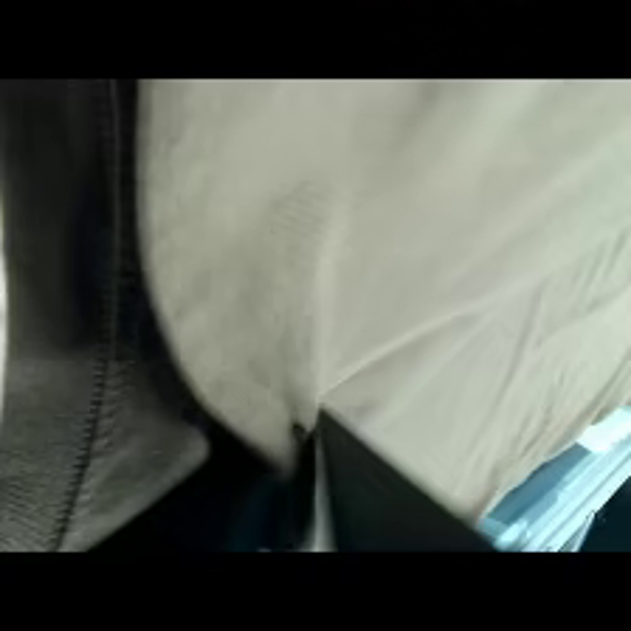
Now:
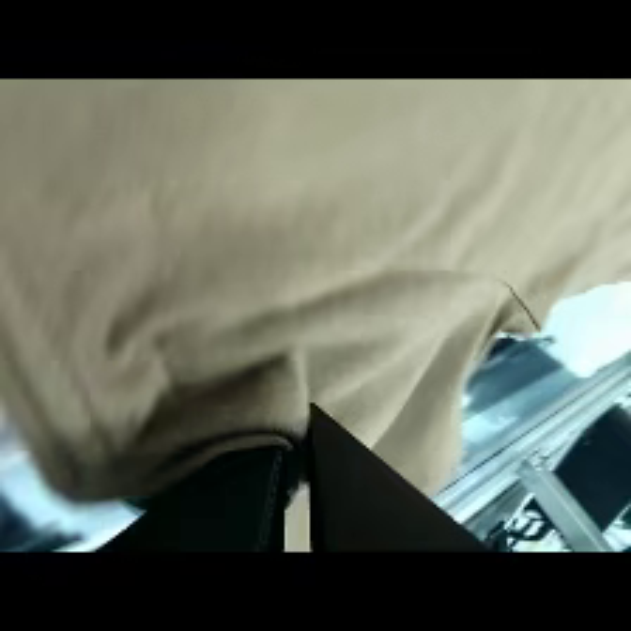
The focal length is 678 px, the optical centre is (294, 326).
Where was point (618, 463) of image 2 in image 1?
out of view
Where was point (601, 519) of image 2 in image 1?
out of view
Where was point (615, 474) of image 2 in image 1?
out of view
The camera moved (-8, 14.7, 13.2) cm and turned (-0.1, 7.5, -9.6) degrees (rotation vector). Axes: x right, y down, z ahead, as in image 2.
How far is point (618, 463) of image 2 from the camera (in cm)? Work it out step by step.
Match in image 1: out of view, so can't triangulate
Estimated depth: about 63.3 cm
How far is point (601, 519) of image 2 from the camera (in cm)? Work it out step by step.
Match in image 1: out of view, so can't triangulate
Estimated depth: about 64.5 cm
